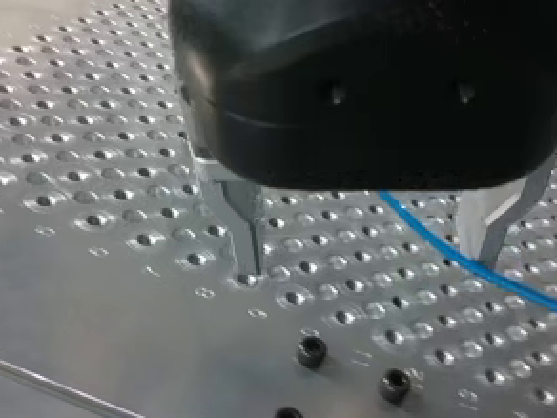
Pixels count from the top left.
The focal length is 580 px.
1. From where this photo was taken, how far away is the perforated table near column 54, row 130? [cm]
26.3
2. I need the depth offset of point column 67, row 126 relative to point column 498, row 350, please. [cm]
4.7
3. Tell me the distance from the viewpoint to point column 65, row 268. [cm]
20.0
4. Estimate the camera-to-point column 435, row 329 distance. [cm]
22.1
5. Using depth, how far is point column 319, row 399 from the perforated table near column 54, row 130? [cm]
16.7
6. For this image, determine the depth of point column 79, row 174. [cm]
24.3
